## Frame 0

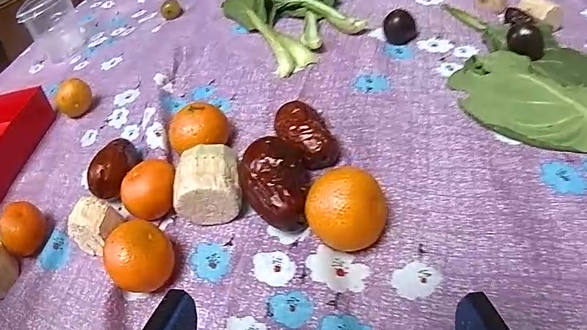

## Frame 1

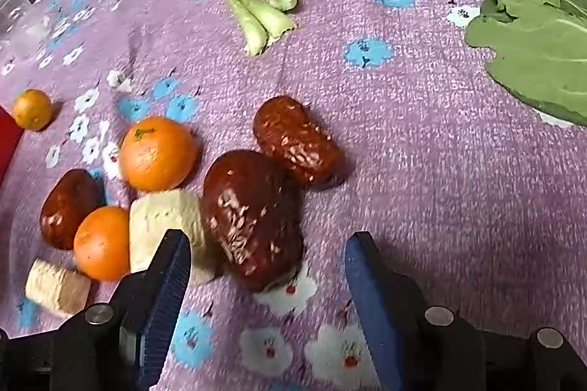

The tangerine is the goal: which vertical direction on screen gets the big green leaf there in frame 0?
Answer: down
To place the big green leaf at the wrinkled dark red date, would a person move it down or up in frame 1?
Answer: down
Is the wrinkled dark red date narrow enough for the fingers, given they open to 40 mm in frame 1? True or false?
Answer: true
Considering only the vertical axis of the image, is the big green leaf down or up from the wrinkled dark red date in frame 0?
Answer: up
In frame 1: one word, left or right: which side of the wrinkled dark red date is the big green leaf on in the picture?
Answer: right
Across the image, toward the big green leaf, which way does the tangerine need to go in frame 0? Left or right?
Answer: right
